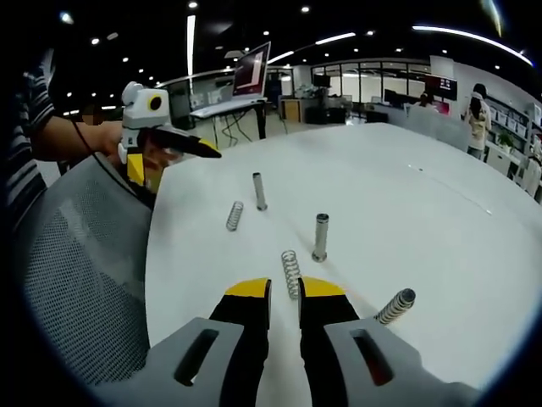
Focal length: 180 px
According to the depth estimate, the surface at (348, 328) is 0.05 m from the camera.
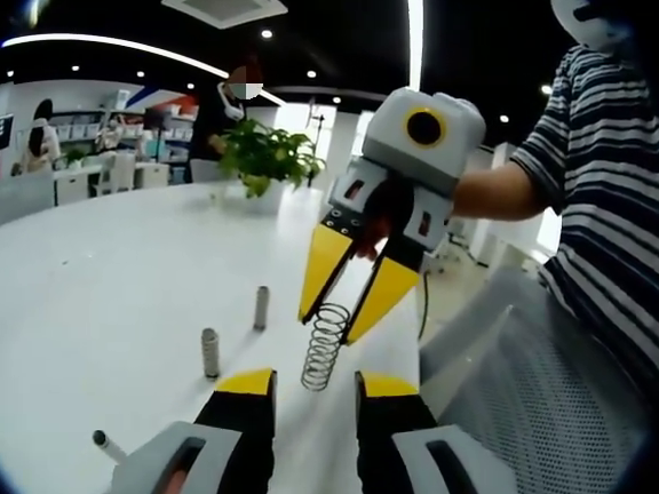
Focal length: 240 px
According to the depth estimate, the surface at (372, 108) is 4.62 m from the camera.
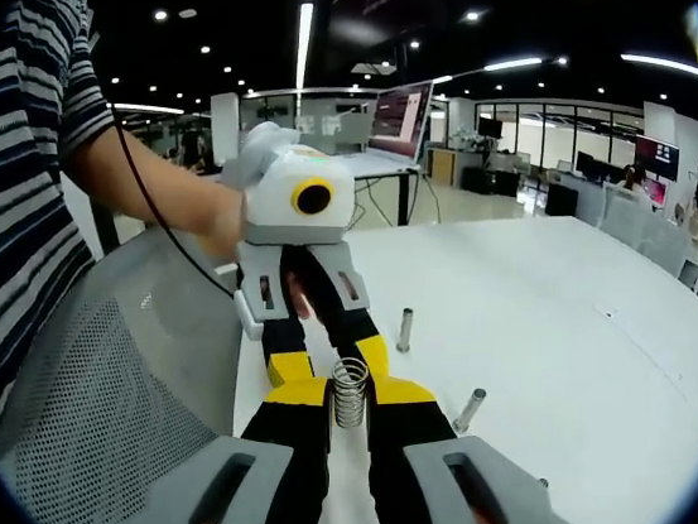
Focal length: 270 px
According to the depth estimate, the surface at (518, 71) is 3.50 m from the camera.
